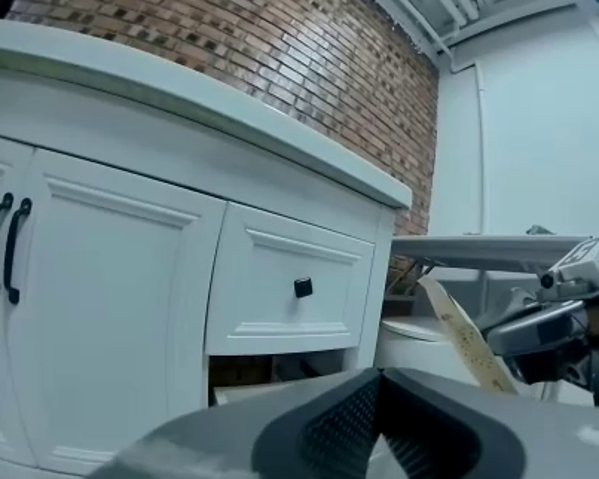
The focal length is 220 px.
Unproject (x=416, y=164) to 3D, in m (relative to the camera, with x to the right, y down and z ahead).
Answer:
(0.641, -0.442, 1.118)

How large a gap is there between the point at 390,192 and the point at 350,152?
11.8 centimetres

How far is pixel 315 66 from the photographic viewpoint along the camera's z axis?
0.863 metres

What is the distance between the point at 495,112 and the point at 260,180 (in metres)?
1.396

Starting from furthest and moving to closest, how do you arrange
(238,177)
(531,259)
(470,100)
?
(470,100), (531,259), (238,177)

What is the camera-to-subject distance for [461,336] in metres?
0.147

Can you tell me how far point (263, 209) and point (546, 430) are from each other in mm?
367

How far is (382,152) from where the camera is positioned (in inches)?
39.75

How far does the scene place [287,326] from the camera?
0.370 m

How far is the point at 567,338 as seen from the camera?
92 millimetres

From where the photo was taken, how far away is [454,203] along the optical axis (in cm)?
102.0

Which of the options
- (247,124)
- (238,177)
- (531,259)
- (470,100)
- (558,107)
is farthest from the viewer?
(470,100)

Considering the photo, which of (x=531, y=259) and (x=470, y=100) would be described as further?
(x=470, y=100)

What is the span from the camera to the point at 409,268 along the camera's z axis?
90.1cm

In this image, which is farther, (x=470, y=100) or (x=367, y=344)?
(x=470, y=100)

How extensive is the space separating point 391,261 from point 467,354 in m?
0.862

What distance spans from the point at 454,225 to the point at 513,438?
4.053 feet

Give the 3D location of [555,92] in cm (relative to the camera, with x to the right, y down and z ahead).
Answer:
(124.6, -83.5, 56.2)

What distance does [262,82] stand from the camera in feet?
2.554

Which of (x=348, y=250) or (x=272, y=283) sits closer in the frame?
(x=272, y=283)

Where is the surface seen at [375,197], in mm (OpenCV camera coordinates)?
(149, -88, 430)

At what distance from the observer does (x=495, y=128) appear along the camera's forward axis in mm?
853

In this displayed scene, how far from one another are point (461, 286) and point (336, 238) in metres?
0.867
